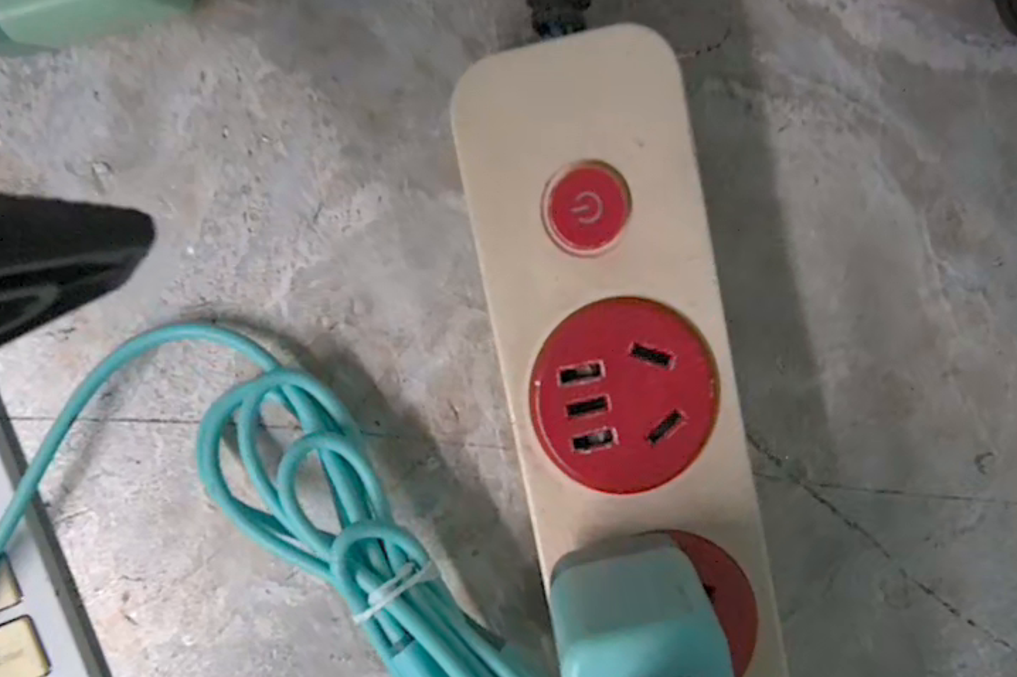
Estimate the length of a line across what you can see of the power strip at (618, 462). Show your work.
True span ~ 4.4 cm
Edge pixels: (525, 480), (745, 439)
Span in the image = sqrt((745 - 525)**2 + (480 - 439)**2) = 224 px
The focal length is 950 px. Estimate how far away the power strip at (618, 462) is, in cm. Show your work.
Depth = focal length * true span / span in the image = 950 * 4.4 / 224 = 18.7 cm
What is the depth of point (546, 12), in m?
0.20
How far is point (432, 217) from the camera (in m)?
0.22
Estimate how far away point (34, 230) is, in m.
0.11
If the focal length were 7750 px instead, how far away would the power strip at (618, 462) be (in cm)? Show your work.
Depth = focal length * true span / span in the image = 7750 * 4.4 / 224 = 152.2 cm
